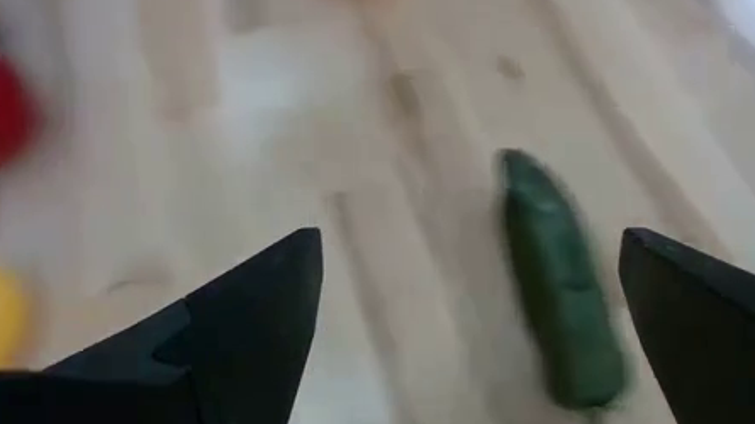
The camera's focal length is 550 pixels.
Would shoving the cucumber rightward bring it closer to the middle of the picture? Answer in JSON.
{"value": "no"}
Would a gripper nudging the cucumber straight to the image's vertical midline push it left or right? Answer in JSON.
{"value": "left"}
